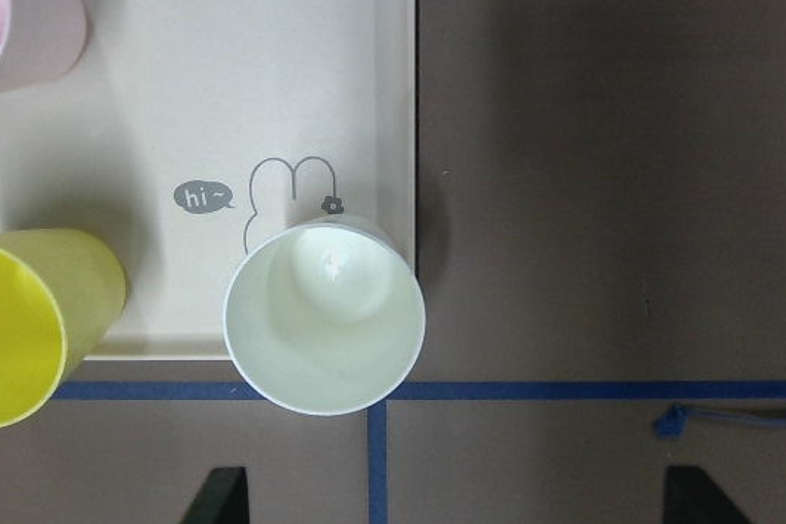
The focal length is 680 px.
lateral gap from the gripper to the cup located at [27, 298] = 0.194 metres to the left.
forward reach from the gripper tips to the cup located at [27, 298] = 0.162 metres.
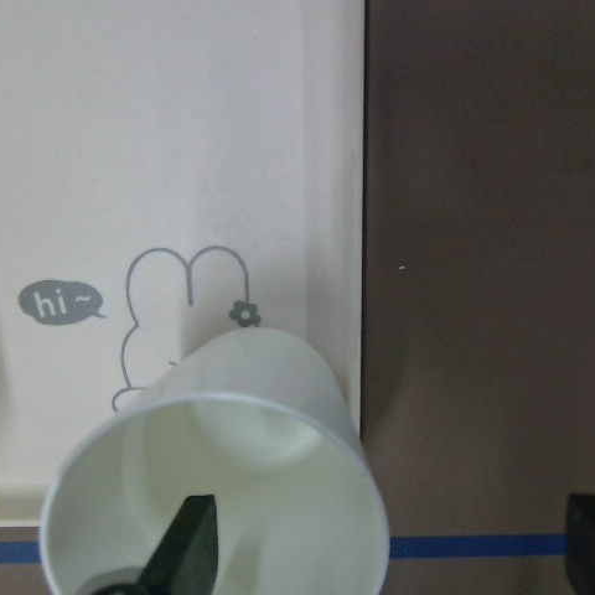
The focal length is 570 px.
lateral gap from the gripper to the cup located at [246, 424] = 0.053 metres to the left.
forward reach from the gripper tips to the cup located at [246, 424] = 0.054 metres.
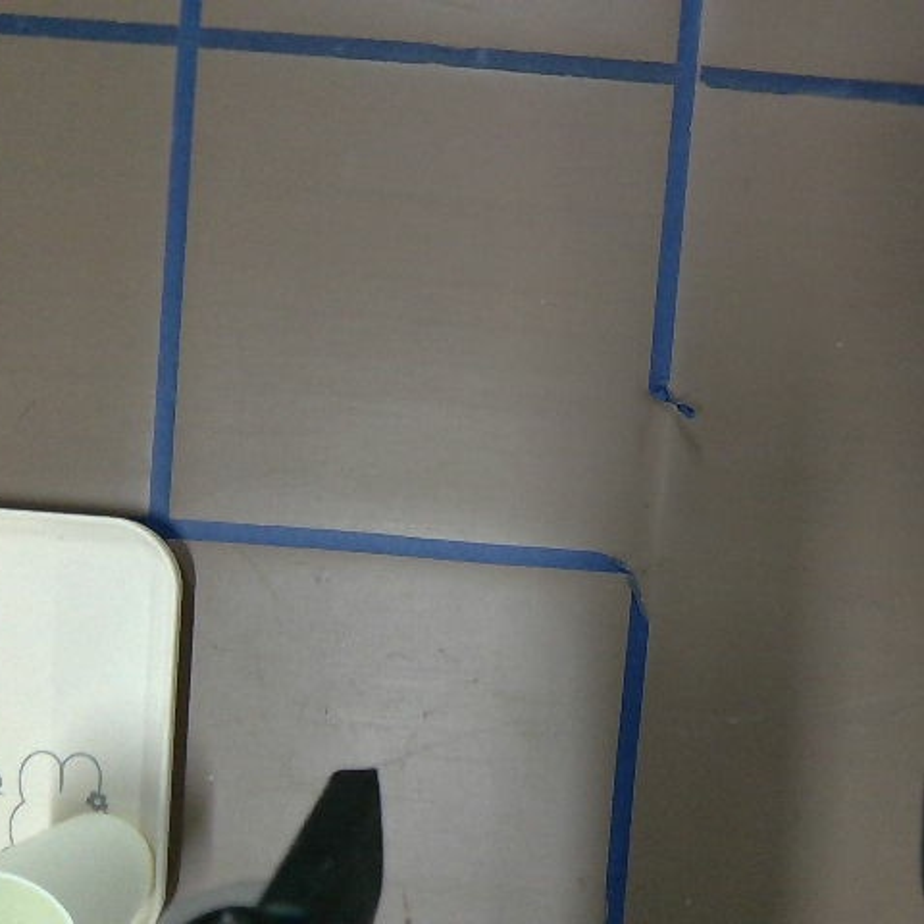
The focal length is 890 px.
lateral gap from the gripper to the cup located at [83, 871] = 0.239 metres to the left.
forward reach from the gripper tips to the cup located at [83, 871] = 0.216 metres.
